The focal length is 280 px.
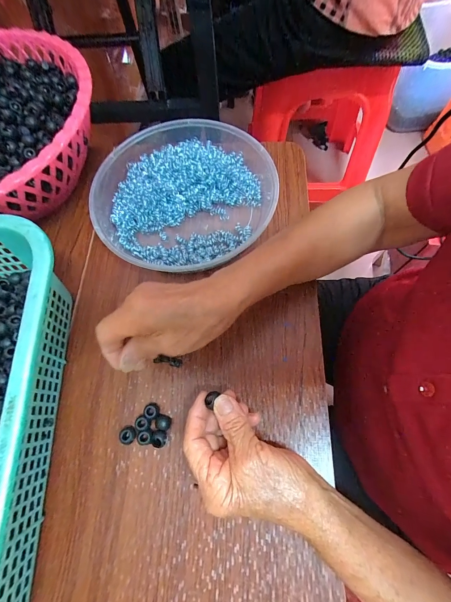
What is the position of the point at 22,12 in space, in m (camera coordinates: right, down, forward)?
(-0.341, -0.484, 0.463)

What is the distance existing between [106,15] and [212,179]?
1.162ft

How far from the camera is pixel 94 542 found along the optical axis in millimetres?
249

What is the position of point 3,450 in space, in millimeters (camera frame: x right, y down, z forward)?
(-150, 101, 187)

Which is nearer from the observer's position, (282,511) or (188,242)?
(282,511)

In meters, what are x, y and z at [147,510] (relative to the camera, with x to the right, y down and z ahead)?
(-0.073, 0.195, 0.258)

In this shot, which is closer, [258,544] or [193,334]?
[193,334]

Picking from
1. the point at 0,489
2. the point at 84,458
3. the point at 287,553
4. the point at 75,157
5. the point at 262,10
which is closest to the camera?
the point at 0,489

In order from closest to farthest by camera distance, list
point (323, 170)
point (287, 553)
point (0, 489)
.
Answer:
point (0, 489) → point (287, 553) → point (323, 170)

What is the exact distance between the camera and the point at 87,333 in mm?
316

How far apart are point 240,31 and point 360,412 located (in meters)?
0.662

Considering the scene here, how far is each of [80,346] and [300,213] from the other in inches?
12.33

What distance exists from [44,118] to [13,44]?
0.182m

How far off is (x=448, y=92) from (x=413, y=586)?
163.3cm

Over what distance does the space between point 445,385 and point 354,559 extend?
14.2 cm

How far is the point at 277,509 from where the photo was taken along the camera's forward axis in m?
0.191

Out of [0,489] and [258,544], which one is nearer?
[0,489]

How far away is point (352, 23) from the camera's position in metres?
0.499

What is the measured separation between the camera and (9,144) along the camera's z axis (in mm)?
318

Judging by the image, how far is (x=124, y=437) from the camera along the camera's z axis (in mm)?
268

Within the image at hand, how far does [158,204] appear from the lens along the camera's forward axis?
354 millimetres

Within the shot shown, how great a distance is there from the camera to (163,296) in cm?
21.4

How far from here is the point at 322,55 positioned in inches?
21.63
